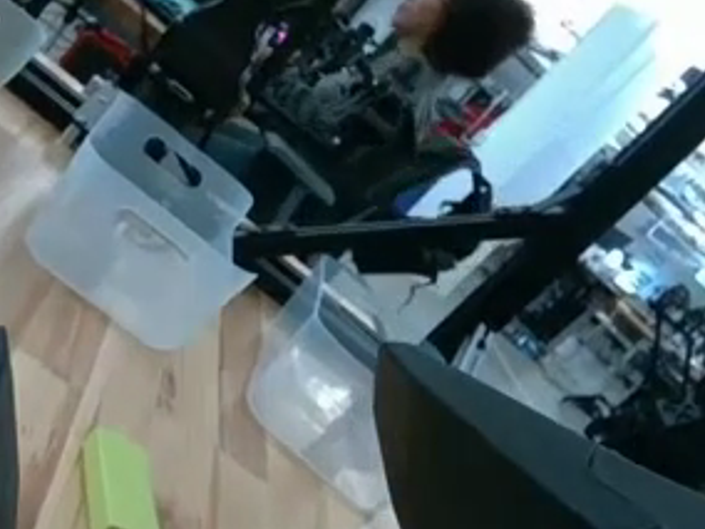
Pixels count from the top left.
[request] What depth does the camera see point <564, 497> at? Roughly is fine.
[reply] About 3 inches from the camera.
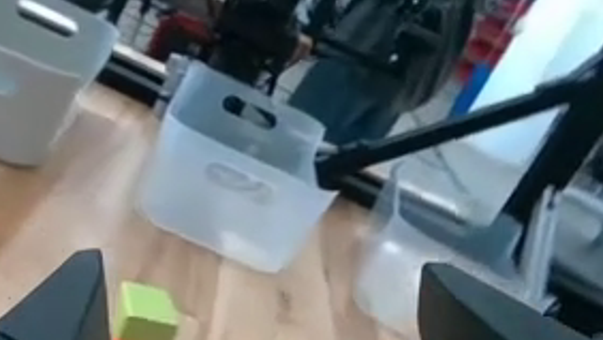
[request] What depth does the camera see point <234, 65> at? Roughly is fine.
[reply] About 28 inches from the camera.
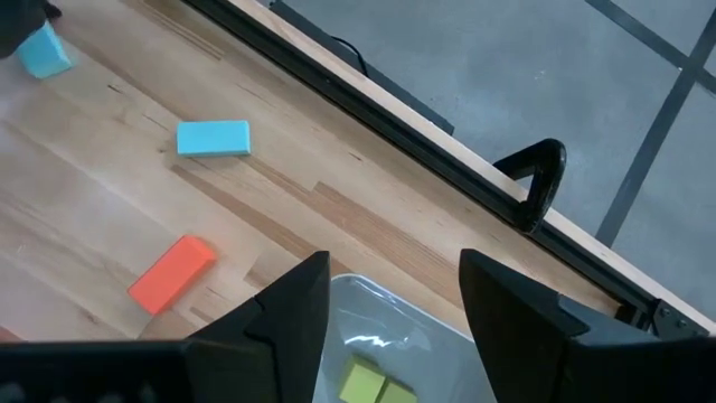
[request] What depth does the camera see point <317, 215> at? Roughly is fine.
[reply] About 14 inches from the camera.
